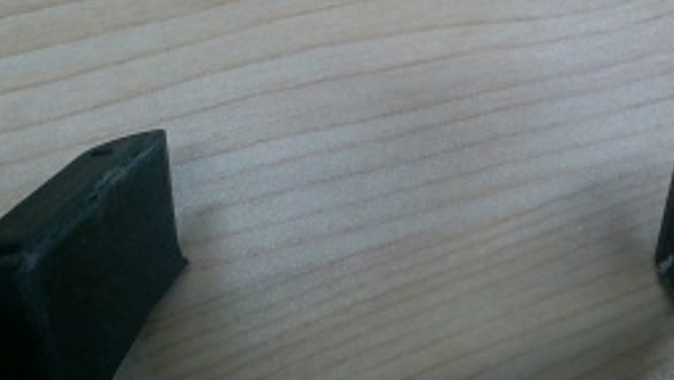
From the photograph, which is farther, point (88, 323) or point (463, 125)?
point (463, 125)

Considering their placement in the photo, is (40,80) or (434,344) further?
(40,80)

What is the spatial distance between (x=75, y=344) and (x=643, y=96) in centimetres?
10.7

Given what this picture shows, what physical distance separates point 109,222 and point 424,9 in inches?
3.13

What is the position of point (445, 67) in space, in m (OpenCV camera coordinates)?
(0.022, -0.025, 0.115)

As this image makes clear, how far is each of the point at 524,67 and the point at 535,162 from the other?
21mm

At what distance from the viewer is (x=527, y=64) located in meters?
0.115

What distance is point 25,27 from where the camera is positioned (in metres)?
0.122

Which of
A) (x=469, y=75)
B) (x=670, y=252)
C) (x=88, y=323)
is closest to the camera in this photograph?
(x=88, y=323)

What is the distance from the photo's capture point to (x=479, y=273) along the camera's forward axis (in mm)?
100

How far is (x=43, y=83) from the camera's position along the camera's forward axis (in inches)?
4.61

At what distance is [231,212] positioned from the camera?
105mm

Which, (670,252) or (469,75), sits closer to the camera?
(670,252)

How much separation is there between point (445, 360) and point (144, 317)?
47 mm

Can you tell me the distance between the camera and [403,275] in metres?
0.100

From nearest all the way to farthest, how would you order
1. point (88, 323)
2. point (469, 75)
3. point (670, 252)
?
point (88, 323)
point (670, 252)
point (469, 75)

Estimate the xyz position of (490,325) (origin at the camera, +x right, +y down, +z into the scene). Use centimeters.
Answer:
(2.6, 2.3, 9.6)

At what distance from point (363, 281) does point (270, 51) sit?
0.051 metres

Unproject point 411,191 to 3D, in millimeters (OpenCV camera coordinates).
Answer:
(14, 0, 106)

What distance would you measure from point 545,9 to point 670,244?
0.056m

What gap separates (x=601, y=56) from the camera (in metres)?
0.115

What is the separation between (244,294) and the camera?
0.328ft

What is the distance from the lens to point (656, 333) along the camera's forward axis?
95mm
